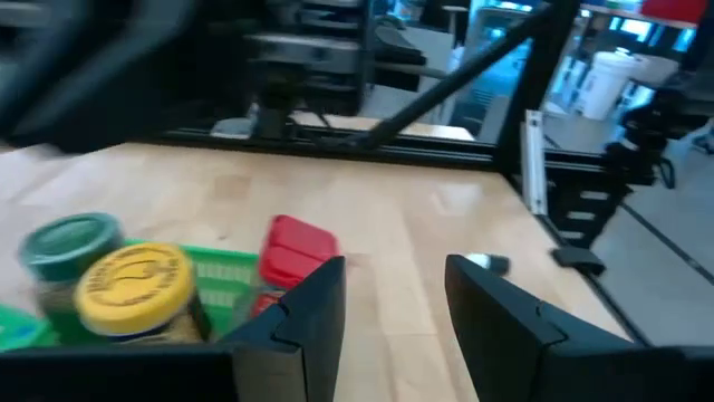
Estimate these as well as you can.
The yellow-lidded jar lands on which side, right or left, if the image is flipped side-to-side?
right
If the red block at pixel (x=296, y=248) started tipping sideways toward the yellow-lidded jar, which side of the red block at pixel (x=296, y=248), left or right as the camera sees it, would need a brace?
left
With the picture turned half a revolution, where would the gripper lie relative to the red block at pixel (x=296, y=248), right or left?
left
